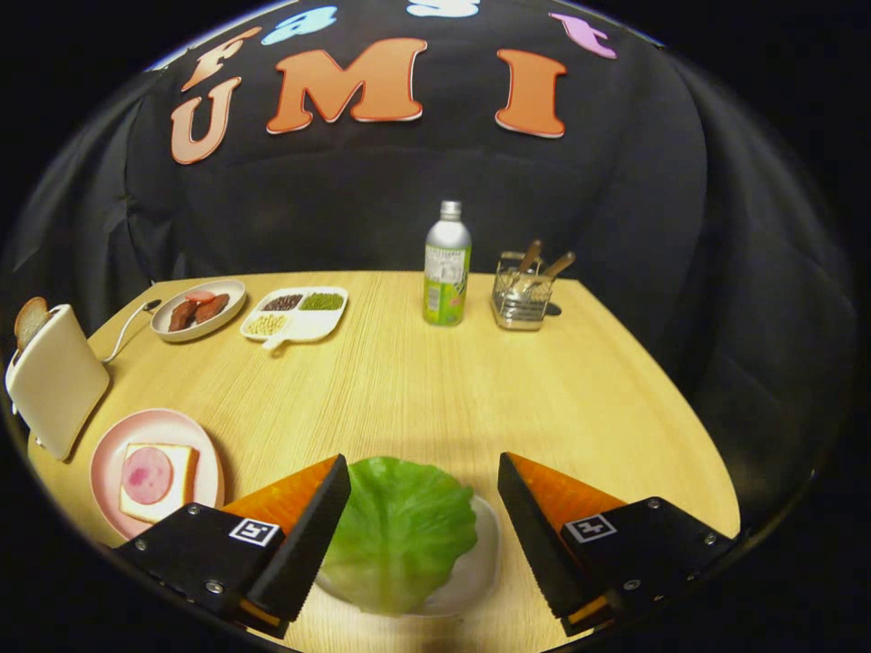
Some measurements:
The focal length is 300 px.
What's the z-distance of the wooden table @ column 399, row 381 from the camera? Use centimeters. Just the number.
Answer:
33.6
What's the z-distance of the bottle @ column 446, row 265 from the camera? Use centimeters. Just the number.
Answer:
37.4
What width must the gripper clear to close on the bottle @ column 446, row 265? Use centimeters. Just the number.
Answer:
6.0
